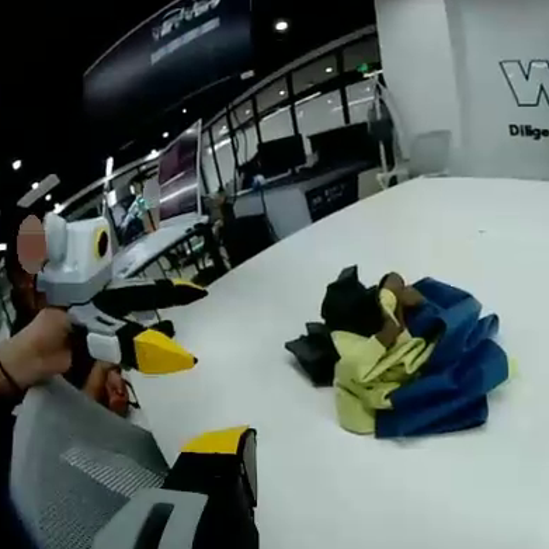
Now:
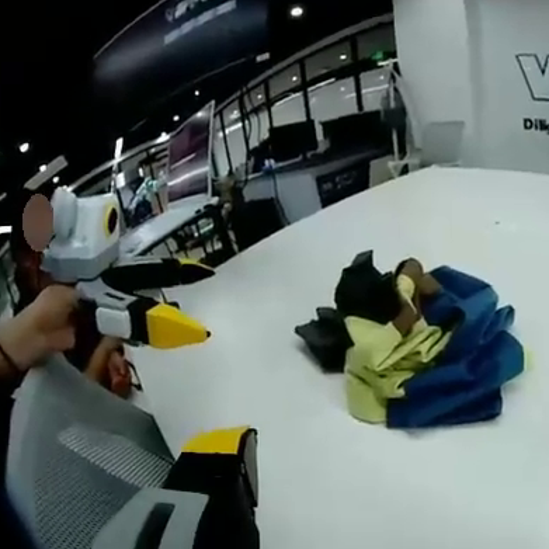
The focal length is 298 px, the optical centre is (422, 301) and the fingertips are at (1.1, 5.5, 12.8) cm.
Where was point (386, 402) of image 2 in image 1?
[375, 413]
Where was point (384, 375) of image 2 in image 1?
[370, 387]
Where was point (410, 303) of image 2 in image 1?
[393, 317]
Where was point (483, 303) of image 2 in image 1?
[465, 313]
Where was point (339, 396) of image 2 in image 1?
[329, 409]
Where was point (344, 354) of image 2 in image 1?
[333, 368]
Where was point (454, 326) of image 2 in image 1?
[436, 337]
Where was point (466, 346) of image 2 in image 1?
[450, 355]
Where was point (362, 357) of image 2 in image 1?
[349, 370]
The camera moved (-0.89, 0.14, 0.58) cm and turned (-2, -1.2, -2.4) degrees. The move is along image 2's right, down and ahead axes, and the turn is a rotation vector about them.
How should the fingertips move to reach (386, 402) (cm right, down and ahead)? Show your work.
Match in image 1: (375, 413)
Lens distortion: small
Corrected for the turn = (375, 413) rotated by (2, 1.2, 2.4) degrees = (378, 399)
Shift in x = 378 - 386 = -8 px, too small to triangulate
Depth ~ 22.3 cm
Right of the camera ~ -2.8 cm
Down from the camera ~ 7.9 cm
Offset = (right, down, depth) - fingertips = (-2.8, 7.9, 22.3) - (1.1, 5.5, 12.8) = (-3.9, 2.4, 9.5) cm
Between the fingers? no
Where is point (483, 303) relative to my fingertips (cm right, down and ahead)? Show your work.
Match in image 1: (465, 313)
Lens distortion: too large to triangulate
Depth ~ 22.3 cm
Right of the camera = (x - centre x) * depth / focal length = (483 - 422) * 22.3 / 298 = 4.6 cm
Down from the camera = (y - centre y) * depth / focal length = (303 - 301) * 22.3 / 298 = 0.1 cm
Offset = (right, down, depth) - fingertips = (4.6, 0.1, 22.3) - (1.1, 5.5, 12.8) = (3.5, -5.4, 9.5) cm
Between the fingers? no
